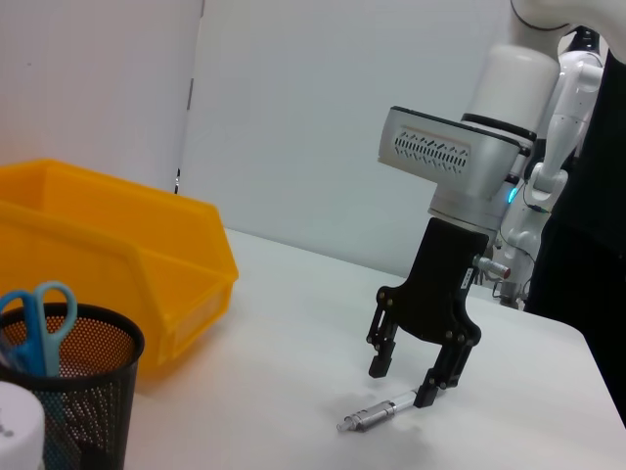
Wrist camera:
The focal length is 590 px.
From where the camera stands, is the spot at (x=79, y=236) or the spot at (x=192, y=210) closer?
the spot at (x=79, y=236)
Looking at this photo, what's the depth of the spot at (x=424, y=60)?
30.7 inches
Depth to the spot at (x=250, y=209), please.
34.7 inches
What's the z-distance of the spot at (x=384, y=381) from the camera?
21.9 inches
